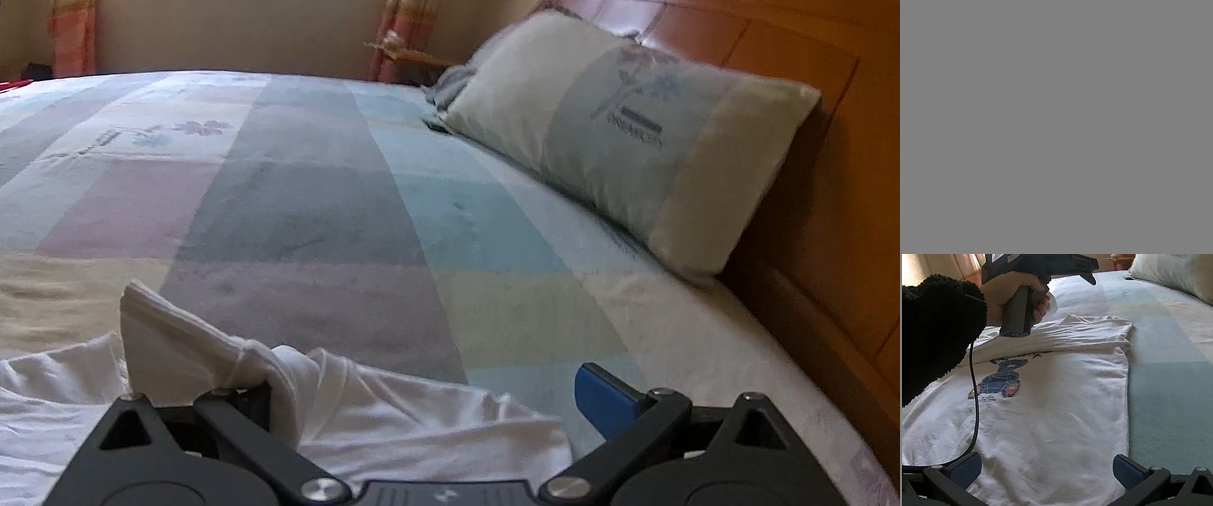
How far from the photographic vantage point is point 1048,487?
0.588 ft

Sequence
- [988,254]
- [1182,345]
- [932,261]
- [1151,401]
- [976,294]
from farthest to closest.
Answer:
[932,261], [1182,345], [988,254], [1151,401], [976,294]

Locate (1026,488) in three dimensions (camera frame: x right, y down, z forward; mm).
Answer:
(-30, 106, 180)

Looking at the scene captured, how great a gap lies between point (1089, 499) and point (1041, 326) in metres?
0.44

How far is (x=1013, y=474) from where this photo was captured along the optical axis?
195 millimetres

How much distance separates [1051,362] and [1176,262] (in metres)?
0.66

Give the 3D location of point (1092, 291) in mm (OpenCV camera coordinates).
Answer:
(145, -370, 786)

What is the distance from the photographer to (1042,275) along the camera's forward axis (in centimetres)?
27.4

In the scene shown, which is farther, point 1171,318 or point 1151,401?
point 1171,318

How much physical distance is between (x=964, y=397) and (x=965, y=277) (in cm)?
268.5

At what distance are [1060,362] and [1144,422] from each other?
0.19m

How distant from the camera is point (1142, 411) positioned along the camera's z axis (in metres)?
0.23

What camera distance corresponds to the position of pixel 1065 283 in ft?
3.56

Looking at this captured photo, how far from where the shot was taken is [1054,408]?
0.27 metres

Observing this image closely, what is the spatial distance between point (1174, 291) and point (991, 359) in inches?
27.69

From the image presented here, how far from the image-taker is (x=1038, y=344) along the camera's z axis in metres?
0.42

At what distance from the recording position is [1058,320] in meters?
0.54

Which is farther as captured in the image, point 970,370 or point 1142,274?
point 1142,274

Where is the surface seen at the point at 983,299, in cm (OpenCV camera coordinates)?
(-8.3, -9.7, 21.6)

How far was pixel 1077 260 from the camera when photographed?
0.908ft

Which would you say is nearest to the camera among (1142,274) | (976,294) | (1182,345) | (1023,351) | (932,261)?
(976,294)

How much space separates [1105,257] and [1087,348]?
2260mm

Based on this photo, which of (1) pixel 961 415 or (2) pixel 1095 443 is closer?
(2) pixel 1095 443
